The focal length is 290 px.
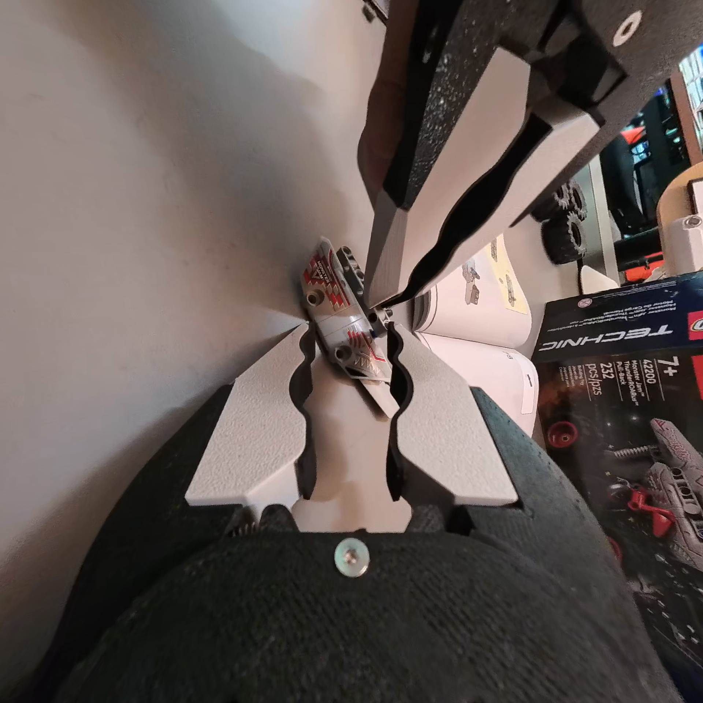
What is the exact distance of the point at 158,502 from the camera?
0.200 feet

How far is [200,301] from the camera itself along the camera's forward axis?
0.421ft

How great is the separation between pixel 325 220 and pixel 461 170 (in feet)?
0.321

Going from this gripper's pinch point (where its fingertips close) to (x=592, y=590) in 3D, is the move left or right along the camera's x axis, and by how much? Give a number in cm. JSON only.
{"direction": "right", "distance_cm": 4.0}

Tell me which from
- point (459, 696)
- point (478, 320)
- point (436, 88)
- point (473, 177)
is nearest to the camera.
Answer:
point (459, 696)

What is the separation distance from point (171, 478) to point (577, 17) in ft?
0.451

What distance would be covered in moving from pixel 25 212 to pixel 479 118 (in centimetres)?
14.8

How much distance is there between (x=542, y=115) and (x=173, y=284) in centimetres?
14.5

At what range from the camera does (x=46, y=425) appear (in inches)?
3.81

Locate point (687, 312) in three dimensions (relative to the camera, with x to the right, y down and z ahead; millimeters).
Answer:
(246, -29, 216)

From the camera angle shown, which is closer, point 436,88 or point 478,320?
point 436,88

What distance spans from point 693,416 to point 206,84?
0.352m

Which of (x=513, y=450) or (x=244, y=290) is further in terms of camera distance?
(x=244, y=290)

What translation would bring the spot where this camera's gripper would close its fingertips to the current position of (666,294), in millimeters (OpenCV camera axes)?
(254, -32, 85)

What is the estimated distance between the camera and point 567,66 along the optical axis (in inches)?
3.49

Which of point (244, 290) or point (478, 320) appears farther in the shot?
point (478, 320)

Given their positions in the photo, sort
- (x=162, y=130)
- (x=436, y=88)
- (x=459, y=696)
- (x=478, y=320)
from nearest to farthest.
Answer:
(x=459, y=696)
(x=436, y=88)
(x=162, y=130)
(x=478, y=320)

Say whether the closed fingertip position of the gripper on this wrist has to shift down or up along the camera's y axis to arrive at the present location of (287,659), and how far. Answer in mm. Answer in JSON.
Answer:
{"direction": "down", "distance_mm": 56}

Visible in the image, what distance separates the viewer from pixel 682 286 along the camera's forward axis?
0.767ft

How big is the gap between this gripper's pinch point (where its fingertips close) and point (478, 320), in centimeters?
11.6

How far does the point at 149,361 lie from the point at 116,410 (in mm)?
20

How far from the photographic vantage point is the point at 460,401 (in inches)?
3.43

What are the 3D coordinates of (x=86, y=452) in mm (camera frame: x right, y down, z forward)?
(-91, 35, 101)

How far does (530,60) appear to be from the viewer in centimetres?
9.5

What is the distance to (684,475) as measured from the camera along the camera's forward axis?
0.205 meters

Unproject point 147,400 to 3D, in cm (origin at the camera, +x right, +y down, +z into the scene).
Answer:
(-7.8, 1.9, 11.3)

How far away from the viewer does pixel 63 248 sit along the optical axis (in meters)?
0.105
